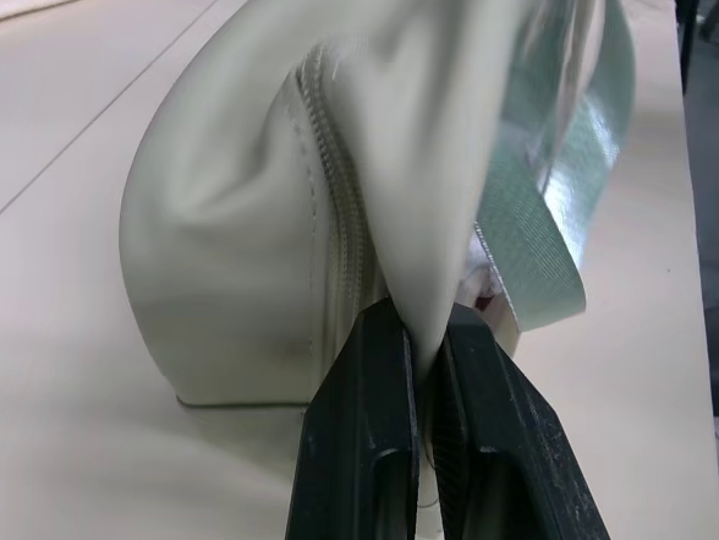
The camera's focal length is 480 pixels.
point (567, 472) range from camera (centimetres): 5.9
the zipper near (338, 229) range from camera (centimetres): 9.2
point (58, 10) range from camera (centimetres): 42.0
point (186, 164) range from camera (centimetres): 10.2
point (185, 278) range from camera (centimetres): 10.3
